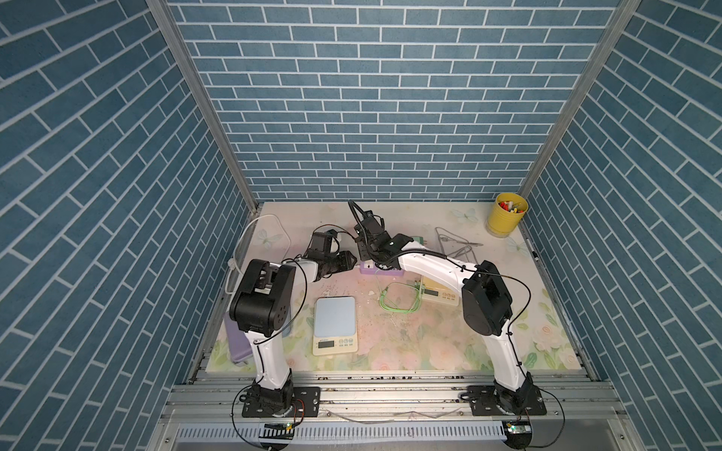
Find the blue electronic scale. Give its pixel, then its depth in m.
(335, 332), 0.856 m
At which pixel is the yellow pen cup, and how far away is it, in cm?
(508, 211), 101.4 cm
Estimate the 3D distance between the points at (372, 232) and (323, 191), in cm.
57.5
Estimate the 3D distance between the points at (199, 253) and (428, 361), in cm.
79.6
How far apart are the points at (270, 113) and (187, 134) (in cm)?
26.1
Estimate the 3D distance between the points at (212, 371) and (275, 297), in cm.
50.3
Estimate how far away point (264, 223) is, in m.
1.175
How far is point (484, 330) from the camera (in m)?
0.551
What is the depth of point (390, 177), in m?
1.162
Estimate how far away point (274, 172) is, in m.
1.133
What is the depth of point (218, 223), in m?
1.004
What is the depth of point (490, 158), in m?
1.092
